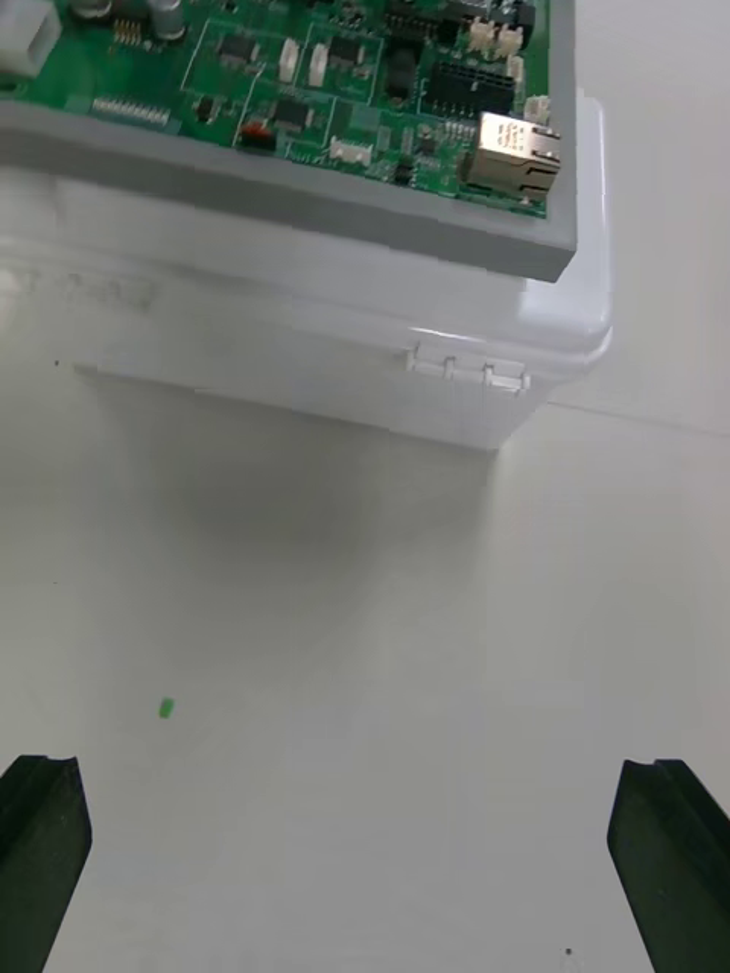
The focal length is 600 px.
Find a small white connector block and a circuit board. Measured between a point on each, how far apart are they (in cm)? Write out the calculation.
Small white connector block: at (26, 35), depth ≈ 17.0 cm
Circuit board: at (414, 96), depth ≈ 19.4 cm
Gap across the image ≈ 11.3 cm
Depth gap = 19.4 - 17.0 = 2.4 cm
Distance = sqrt(gap across the image^2 + depth gap^2) = sqrt(11.3^2 + 2.4^2) = 11.6 cm
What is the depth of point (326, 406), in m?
0.30
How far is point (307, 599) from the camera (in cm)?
28.7
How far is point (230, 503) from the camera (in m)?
0.30
